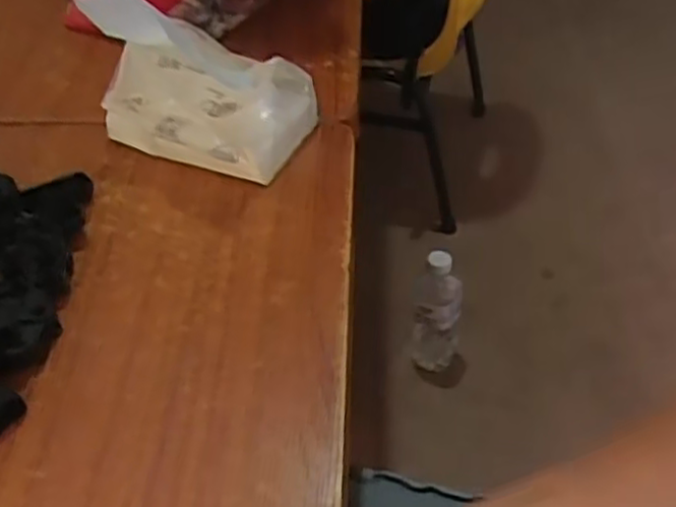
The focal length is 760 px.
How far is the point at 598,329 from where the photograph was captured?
48.29 inches

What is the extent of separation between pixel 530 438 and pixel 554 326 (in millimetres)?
242

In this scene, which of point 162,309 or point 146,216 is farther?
point 146,216

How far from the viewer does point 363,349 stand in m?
1.13

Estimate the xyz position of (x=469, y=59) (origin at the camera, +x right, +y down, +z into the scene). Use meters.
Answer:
(0.243, -0.360, 1.384)

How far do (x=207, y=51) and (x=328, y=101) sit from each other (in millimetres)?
111

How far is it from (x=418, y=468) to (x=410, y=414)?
77 millimetres

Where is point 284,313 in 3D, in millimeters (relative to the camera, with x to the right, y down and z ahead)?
(-31, 35, 450)

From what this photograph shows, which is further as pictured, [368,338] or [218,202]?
[368,338]

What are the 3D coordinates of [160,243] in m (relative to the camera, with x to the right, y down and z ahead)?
(-0.112, -0.007, 0.489)

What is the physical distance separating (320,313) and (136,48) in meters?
0.23

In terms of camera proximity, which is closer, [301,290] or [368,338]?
[301,290]

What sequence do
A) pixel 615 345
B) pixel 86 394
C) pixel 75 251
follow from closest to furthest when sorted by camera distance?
1. pixel 86 394
2. pixel 75 251
3. pixel 615 345

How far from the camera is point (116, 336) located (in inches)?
17.47

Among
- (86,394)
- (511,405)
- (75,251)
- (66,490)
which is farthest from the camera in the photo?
(511,405)

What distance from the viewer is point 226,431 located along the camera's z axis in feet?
1.31

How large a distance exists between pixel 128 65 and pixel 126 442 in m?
0.27

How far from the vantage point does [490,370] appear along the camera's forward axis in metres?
1.16

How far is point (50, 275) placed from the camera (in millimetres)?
464

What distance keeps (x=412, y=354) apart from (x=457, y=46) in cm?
55.7

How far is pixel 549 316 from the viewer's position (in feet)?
4.01

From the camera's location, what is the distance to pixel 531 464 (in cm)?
100.5

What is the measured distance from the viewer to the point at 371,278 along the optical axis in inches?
48.62
